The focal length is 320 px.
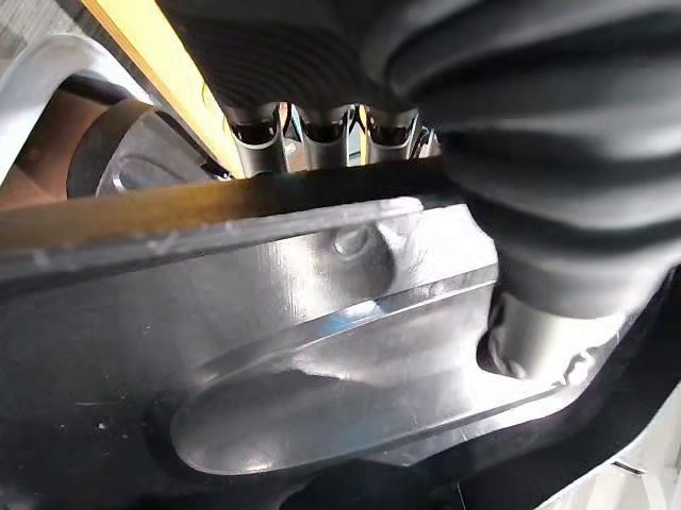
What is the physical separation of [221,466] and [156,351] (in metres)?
0.05

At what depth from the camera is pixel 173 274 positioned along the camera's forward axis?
0.238 ft

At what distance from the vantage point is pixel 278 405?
4.22 inches

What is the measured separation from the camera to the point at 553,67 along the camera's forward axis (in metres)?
0.05

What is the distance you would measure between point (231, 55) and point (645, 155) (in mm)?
75

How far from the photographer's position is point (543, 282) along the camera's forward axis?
0.07 metres

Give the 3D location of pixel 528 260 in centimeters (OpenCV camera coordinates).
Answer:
(3.6, -0.1, 6.7)

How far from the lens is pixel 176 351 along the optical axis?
0.285 feet

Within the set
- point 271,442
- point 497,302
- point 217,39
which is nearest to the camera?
point 217,39

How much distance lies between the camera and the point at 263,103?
0.08m

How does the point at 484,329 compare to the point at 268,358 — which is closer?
the point at 268,358

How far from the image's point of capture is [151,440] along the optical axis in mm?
98

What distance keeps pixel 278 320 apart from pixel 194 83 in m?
1.00

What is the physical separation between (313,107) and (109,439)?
109 millimetres

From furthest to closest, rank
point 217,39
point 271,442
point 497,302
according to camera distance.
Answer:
point 271,442 > point 497,302 > point 217,39

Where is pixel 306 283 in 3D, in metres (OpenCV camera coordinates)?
(-0.012, 0.005, 0.091)

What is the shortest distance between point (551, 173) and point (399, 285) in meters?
0.06

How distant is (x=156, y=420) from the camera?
0.313ft

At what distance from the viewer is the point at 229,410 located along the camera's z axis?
0.10 metres

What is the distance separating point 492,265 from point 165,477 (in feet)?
0.42

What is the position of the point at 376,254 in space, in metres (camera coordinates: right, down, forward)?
(0.007, -0.003, 0.094)

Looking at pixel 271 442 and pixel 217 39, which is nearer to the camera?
pixel 217 39

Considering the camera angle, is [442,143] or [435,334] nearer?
[442,143]
